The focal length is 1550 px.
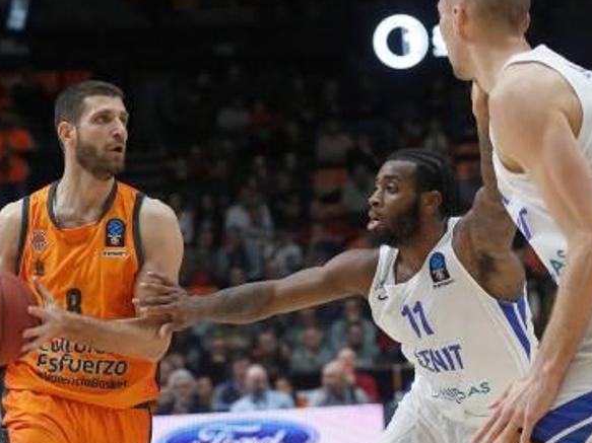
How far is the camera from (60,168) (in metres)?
17.3

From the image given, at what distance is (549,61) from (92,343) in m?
2.30

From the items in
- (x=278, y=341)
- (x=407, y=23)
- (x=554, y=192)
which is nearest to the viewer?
(x=554, y=192)

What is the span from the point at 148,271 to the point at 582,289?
2.34m

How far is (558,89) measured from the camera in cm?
347

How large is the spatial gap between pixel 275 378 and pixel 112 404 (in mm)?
7164

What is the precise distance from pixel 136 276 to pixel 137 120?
14569mm

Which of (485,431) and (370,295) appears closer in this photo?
(485,431)

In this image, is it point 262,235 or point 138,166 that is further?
point 138,166

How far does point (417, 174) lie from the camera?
5.53 m

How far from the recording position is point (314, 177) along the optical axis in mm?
17565

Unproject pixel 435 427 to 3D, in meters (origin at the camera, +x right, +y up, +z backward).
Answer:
(0.49, -0.73, -5.45)

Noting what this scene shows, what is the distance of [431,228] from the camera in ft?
18.0

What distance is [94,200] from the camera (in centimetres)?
575

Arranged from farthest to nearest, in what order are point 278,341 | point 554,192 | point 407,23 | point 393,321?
point 407,23 > point 278,341 > point 393,321 > point 554,192

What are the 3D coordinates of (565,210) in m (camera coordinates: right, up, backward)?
(0.59, 0.02, -3.41)

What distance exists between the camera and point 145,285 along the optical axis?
520 centimetres

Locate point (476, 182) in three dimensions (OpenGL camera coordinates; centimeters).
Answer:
(185, 40, -1587)

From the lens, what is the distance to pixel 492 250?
17.3 ft

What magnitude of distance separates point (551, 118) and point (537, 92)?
7 centimetres

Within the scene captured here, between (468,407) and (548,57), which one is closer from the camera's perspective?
(548,57)

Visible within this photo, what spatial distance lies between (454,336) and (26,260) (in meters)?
1.56

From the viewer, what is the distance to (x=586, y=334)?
11.5ft
